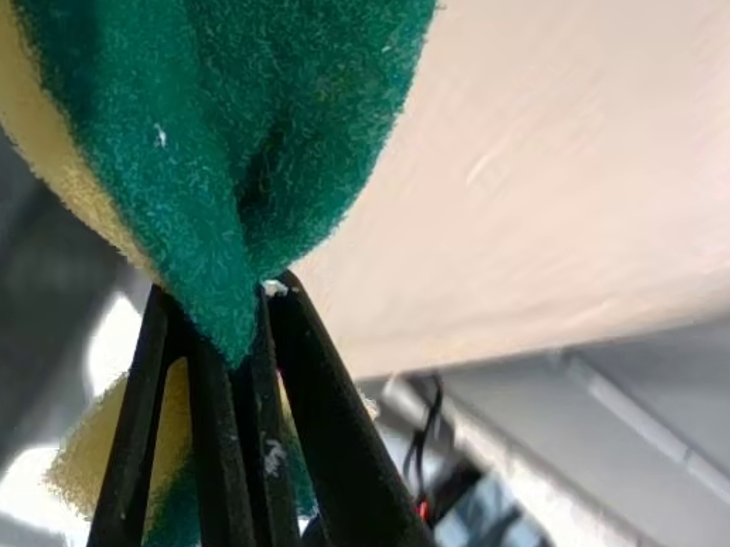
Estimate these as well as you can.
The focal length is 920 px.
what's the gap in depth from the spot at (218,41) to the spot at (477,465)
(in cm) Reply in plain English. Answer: 93.6 cm.
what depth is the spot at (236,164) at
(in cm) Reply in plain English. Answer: About 9.5 cm.
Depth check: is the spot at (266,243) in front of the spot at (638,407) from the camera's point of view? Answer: yes
